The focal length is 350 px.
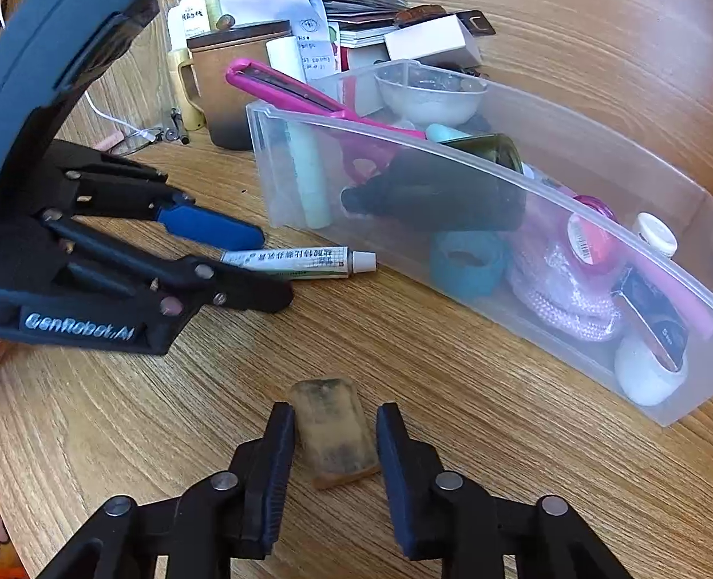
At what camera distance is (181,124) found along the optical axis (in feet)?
1.142

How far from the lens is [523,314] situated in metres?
0.143

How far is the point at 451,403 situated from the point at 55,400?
189 mm

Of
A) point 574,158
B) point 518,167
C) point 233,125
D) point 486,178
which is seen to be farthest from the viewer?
point 233,125

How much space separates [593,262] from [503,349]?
61 mm

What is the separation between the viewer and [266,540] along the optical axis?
58 millimetres

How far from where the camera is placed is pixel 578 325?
0.126 metres

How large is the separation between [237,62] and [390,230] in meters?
0.101

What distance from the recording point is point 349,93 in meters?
0.206

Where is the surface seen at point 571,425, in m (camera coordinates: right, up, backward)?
(0.093, -0.055, -0.123)

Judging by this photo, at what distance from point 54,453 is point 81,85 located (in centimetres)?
15.4

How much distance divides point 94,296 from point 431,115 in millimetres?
271

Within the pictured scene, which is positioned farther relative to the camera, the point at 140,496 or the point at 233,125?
the point at 233,125

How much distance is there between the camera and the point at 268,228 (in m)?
0.209

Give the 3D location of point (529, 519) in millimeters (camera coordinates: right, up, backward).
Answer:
(43, -53, -64)

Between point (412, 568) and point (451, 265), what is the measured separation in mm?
122

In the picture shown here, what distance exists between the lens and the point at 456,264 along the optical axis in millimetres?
150

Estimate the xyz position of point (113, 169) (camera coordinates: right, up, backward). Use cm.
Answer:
(-11.7, 6.3, -13.7)

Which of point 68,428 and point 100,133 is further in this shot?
point 100,133

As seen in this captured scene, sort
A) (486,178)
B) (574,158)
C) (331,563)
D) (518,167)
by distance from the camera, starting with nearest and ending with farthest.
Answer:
(331,563) < (486,178) < (518,167) < (574,158)

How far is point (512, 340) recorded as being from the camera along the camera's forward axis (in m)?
0.153

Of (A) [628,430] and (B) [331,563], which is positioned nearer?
(B) [331,563]

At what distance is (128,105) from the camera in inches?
13.27
